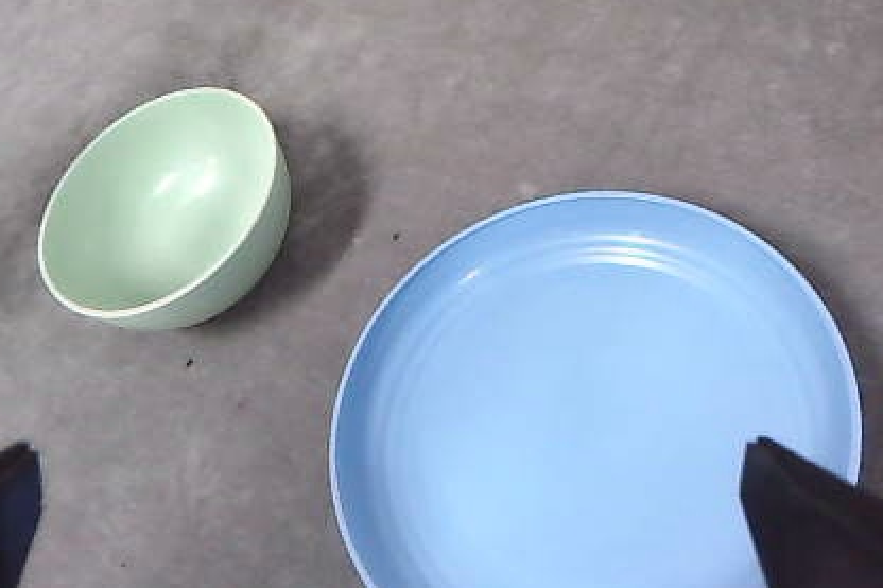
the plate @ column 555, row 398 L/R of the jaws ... right
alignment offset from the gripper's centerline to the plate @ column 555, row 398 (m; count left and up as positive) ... -0.066, -0.128
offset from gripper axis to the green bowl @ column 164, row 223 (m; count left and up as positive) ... 0.127, -0.114
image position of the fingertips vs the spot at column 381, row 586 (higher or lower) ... higher
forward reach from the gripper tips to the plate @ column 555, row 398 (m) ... 0.234
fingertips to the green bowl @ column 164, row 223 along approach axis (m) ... 0.402
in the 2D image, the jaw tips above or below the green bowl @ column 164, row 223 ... below
